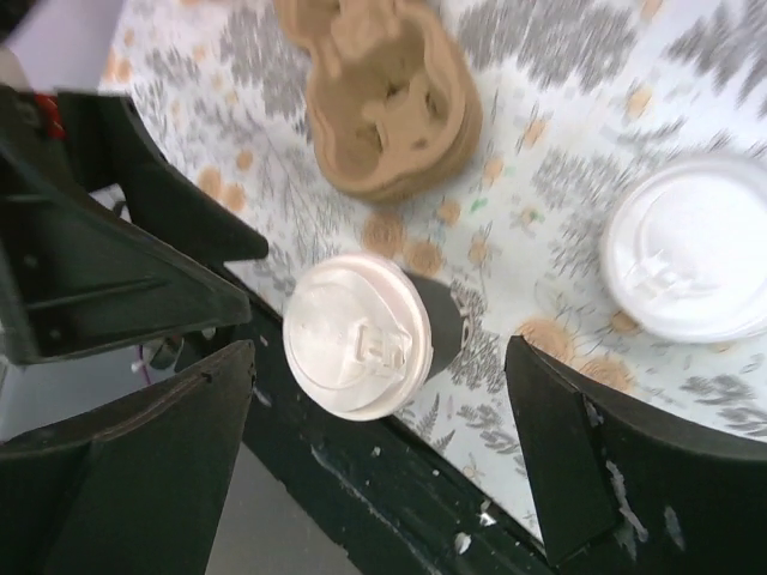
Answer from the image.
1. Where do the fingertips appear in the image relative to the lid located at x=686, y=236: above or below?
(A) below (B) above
A
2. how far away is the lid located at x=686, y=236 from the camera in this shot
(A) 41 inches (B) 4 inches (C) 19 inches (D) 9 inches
D
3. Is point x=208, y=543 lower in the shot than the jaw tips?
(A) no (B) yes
B
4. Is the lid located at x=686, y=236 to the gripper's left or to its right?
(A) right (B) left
A
